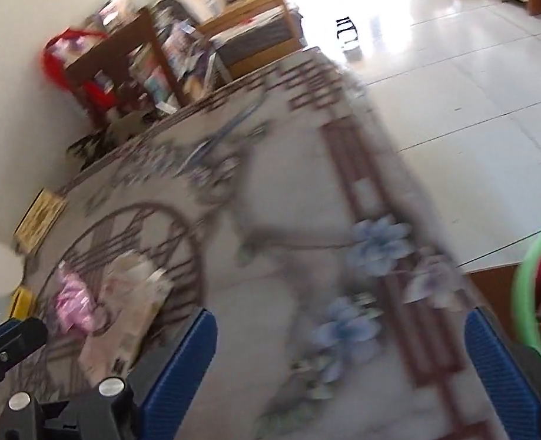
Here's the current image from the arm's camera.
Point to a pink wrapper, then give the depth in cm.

<72, 298>, 45 cm

